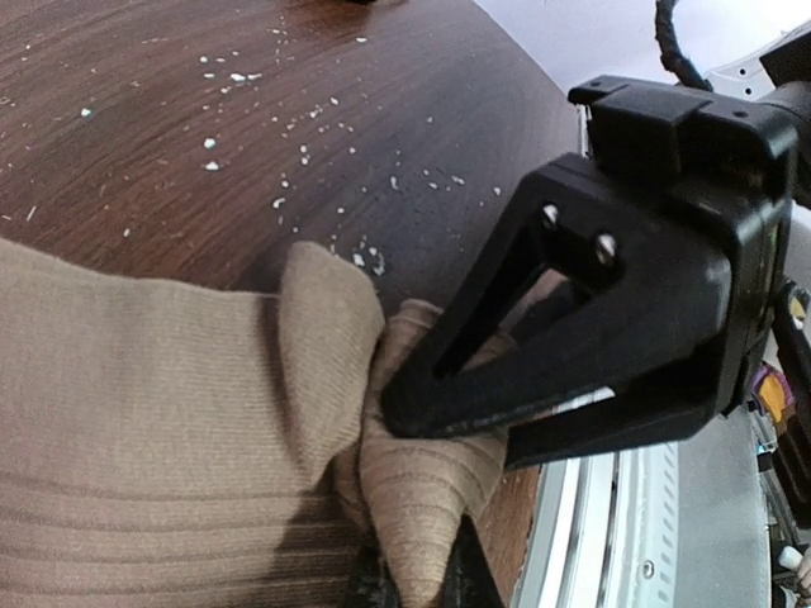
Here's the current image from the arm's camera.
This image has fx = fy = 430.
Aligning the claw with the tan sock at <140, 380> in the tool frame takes 6.1 cm to the left and 4.1 cm up.
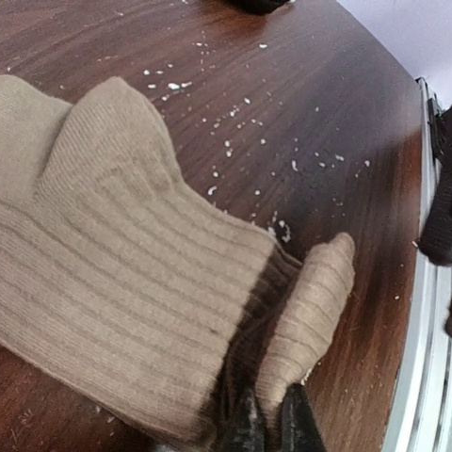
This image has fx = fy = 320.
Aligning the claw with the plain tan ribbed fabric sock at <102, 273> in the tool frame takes 5.1 cm to the left and 4.0 cm up.
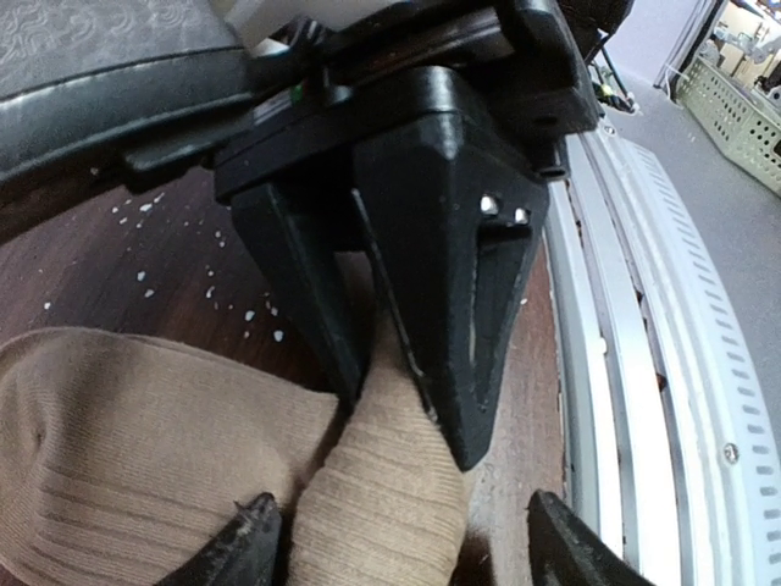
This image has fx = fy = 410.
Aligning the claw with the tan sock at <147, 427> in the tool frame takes 7.2 cm to the left and 1.6 cm up.
